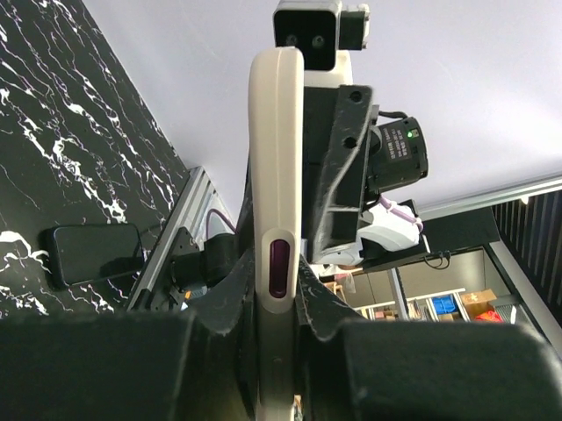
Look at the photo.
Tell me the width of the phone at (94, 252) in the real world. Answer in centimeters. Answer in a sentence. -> The width of the phone at (94, 252) is 7.4 centimeters.
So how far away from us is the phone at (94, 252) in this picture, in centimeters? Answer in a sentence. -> The estimated depth of the phone at (94, 252) from the camera is 44.4 centimeters.
